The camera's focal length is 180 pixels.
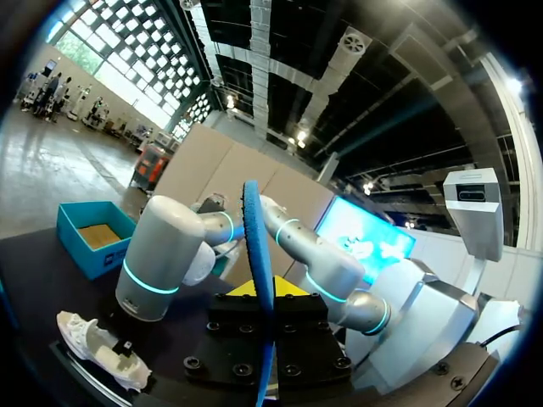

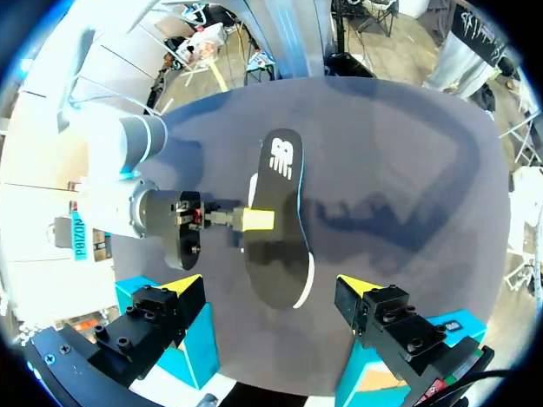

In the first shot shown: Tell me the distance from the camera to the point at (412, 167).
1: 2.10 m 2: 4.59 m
2: 4.59 m
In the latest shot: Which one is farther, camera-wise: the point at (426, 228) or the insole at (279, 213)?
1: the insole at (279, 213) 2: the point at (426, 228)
2: the point at (426, 228)
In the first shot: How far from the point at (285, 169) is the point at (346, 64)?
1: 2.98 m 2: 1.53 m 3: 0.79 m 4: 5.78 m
1: 2.98 m
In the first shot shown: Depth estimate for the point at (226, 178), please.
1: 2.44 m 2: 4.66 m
1: 2.44 m
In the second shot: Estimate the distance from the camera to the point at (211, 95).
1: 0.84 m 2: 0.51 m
2: 0.51 m
